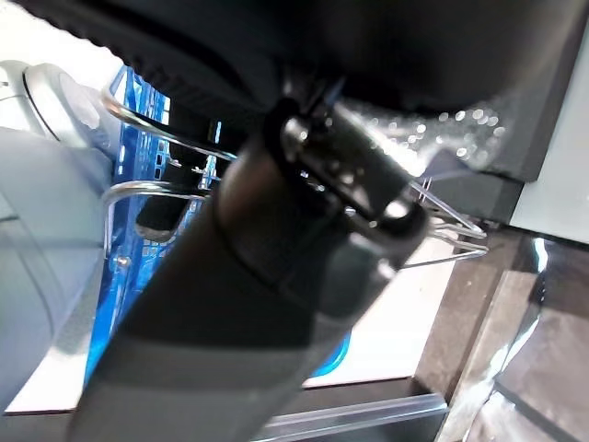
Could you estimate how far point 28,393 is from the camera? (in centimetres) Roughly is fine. The camera sees point 28,393 at a depth of 51 centimetres.
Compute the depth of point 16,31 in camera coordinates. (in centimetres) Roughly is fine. The depth of point 16,31 is 38 centimetres.
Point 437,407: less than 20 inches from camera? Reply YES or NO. NO
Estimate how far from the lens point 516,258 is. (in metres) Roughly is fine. Point 516,258 appears at a camera distance of 0.72 metres.
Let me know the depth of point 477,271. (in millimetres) Point 477,271 is at a depth of 799 millimetres.
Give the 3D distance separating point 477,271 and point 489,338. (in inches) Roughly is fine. The distance separating point 477,271 and point 489,338 is roughly 8 inches.
